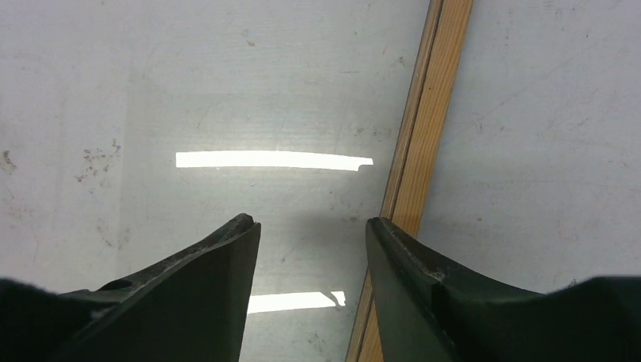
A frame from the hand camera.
- i need the depth for the spot at pixel (x=130, y=169)
In inches, please.
- 8.7 inches.
- how far apart the spot at pixel (x=178, y=161) and the spot at pixel (x=205, y=114)
In inches, please.
- 1.4 inches.
- How far away does the spot at pixel (x=178, y=161) sit from the point where this was shot? In inches, please.
- 8.6 inches.
- Quick one: depth of the spot at pixel (x=216, y=117)? In inches, please.
- 8.5 inches.
- How far does the camera sit from the spot at pixel (x=127, y=272)? In inches, please.
- 8.8 inches.
- What is the depth value of the spot at pixel (x=607, y=312)? In inches, please.
- 1.3 inches.
